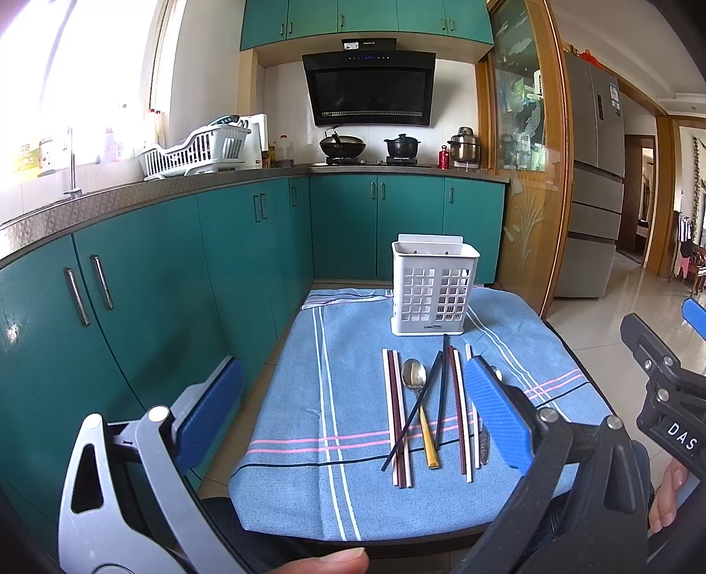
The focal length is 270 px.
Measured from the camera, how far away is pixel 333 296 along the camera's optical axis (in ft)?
2.057

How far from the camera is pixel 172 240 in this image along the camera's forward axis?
0.516 metres

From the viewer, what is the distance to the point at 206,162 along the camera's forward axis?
76.5 centimetres

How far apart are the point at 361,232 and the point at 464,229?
688mm

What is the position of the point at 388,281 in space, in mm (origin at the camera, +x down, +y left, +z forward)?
(4, -243, 1859)

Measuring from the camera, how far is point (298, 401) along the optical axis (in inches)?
13.58

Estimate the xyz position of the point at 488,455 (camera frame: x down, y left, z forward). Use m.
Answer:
(0.209, -0.161, 0.243)

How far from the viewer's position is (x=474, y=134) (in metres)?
1.748

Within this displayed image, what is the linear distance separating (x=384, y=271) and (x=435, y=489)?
1.649 meters

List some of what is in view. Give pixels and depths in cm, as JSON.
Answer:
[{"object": "gold-handled spoon", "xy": [414, 375], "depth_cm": 37.2}, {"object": "dish rack", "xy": [199, 151], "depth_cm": 75.4}, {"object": "blue striped cloth", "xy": [343, 423], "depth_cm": 31.1}, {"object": "white perforated utensil holder", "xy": [434, 294], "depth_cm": 45.1}]

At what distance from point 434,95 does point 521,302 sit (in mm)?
1980

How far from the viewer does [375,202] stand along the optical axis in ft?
5.420

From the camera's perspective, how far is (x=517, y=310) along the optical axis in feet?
1.746

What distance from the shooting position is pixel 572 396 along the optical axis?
293 millimetres

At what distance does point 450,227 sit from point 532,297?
0.698 metres

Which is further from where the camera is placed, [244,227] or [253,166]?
[253,166]

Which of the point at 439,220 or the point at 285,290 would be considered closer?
the point at 285,290
